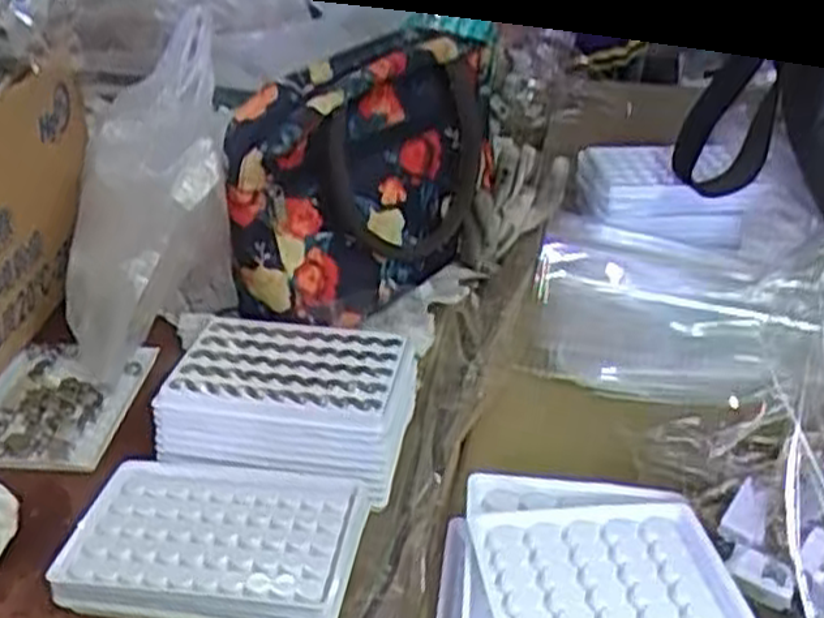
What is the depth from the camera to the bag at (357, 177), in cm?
66.1
